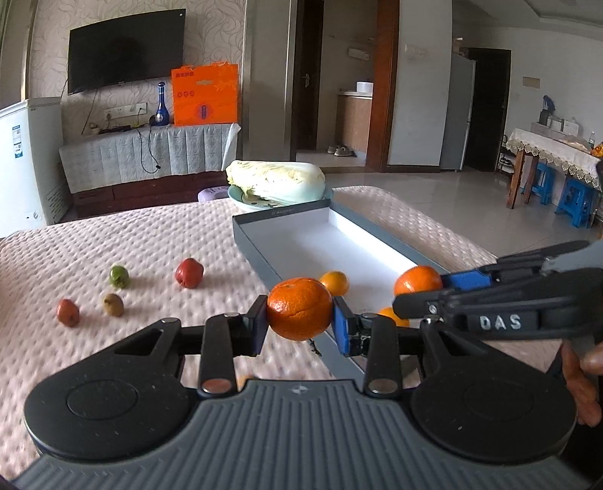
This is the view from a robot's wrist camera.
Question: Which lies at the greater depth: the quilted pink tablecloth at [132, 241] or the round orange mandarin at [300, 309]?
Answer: It would be the quilted pink tablecloth.

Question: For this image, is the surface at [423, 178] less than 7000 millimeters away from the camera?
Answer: yes

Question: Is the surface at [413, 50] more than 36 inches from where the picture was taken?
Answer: yes

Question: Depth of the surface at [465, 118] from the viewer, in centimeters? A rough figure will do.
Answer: Looks like 286 centimeters.

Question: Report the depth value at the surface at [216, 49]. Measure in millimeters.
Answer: Looks like 1713 millimeters.

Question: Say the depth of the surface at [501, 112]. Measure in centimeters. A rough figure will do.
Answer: Roughly 319 centimeters.

